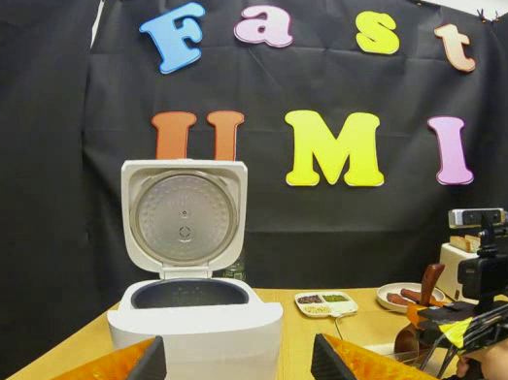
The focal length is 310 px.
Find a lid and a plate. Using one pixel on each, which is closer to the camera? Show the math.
Lid: pixel (182, 195), depth: about 53.3 cm
Plate: pixel (401, 285), depth: about 80.1 cm
Compare the depths: 53.3 < 80.1
Closer: lid
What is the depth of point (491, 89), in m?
0.829
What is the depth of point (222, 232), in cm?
57.9
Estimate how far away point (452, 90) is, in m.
0.886
